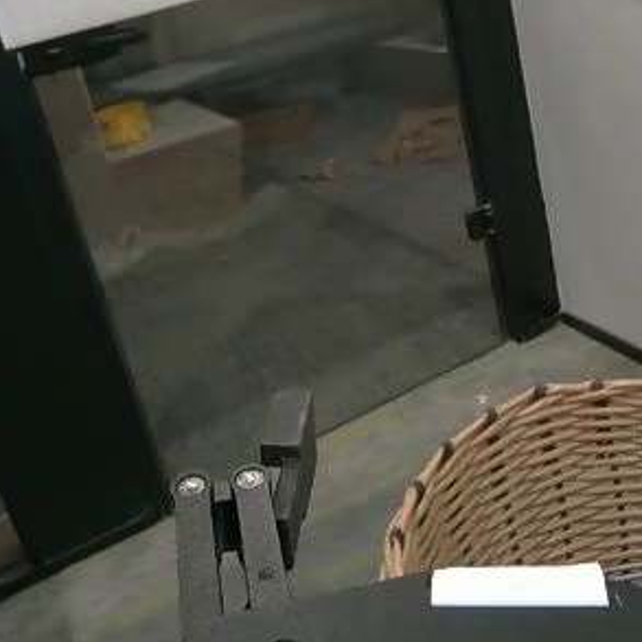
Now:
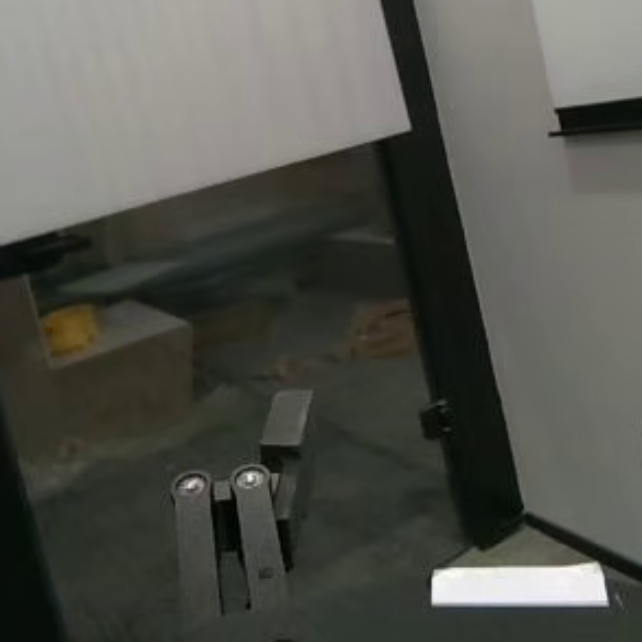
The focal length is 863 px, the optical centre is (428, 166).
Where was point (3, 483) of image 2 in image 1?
[73, 261]
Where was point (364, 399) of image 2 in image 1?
[411, 201]
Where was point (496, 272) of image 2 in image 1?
[547, 82]
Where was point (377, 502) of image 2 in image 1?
[421, 296]
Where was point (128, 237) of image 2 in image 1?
[182, 33]
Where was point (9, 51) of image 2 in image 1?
out of view
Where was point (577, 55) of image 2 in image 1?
out of view
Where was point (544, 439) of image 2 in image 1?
[584, 245]
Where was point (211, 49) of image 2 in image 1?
out of view
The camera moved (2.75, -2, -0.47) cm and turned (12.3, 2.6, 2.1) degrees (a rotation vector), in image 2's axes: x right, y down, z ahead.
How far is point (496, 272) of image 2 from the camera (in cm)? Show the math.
In image 1: (547, 82)
Lens distortion: small
With the camera's turn undone = (547, 82) rotated by (-12.3, -2.6, -2.1) degrees = (508, 264)
Disparity in x = 508 - 496 = 12 px
Pixels from centre = 508 - 428 = 80 px
Depth = (focal length · move right - pixels from centre · move ahead) / disparity = (863 · 2.75 - 80 · (-0.47)) / 12 = (2373.25 - (-37.6)) / 12 = 2410.85 / 12 = 200.9 cm
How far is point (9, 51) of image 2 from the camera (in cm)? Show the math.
In image 1: out of view, so can't triangulate
Depth ≈ 155.9 cm
